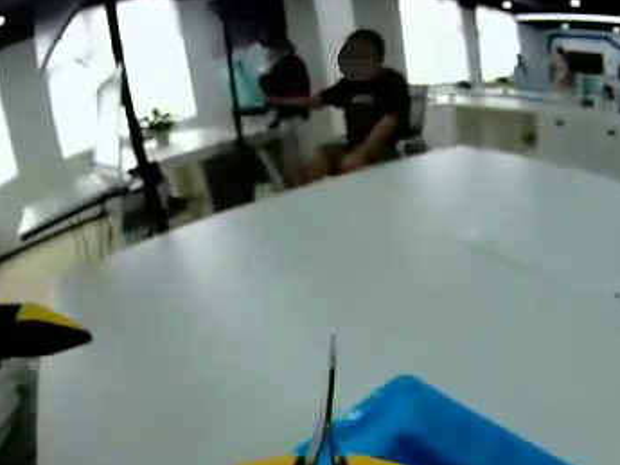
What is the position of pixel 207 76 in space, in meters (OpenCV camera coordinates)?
(-1.126, -1.745, 3.853)

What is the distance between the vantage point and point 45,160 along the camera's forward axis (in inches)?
127.80

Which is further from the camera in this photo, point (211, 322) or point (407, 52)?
point (407, 52)

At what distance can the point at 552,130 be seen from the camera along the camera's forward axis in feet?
7.033

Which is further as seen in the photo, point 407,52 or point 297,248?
point 407,52

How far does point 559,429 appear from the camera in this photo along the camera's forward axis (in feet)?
0.685

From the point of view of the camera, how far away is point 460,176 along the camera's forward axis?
0.823 meters

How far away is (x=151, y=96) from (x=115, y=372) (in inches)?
154.86

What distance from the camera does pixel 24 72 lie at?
9.363 feet

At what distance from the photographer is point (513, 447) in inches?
6.44

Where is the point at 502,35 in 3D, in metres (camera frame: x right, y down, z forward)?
(2.996, -3.223, 4.893)

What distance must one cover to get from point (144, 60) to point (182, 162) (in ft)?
7.564

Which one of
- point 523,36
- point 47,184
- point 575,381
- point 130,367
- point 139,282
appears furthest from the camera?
point 523,36

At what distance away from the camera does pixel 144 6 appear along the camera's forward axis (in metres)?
3.241

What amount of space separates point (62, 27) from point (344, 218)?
72.3 cm

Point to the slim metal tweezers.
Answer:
(331, 404)

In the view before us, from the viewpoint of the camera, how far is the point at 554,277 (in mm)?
394

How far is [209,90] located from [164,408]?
413.3 cm
